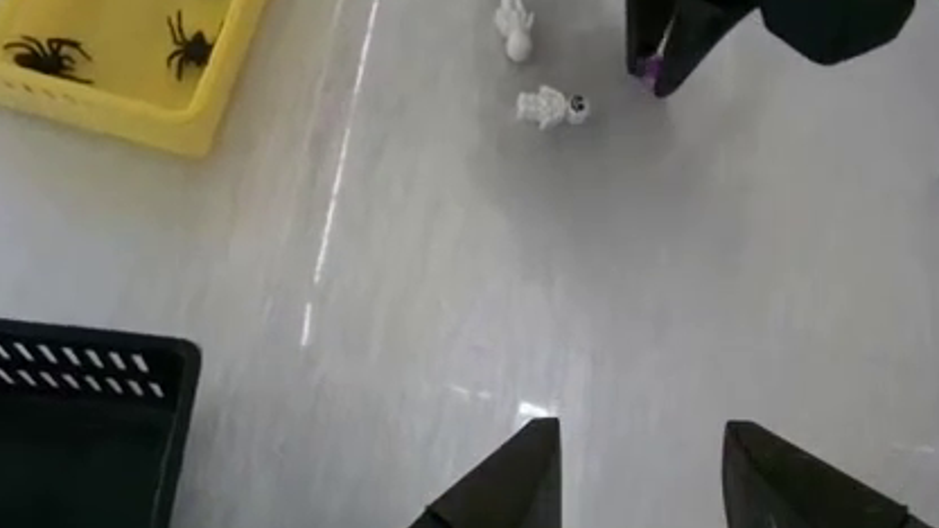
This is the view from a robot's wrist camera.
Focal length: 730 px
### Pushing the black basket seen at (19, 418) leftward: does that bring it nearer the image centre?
No.

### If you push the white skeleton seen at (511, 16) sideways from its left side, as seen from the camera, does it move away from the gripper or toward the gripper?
Toward the gripper.

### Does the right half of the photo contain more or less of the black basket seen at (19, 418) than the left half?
Less.

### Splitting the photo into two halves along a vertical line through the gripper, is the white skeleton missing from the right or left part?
Right.

